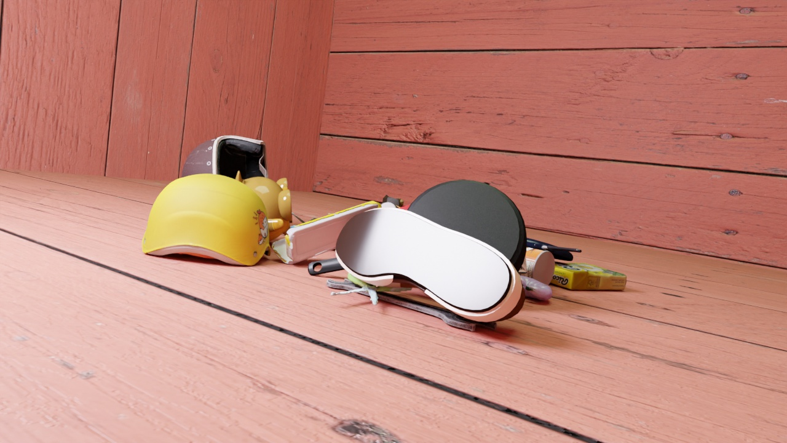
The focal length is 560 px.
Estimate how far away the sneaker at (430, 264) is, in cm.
77.9
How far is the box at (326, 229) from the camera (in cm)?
103.4
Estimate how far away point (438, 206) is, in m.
0.876
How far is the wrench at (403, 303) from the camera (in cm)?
78.7
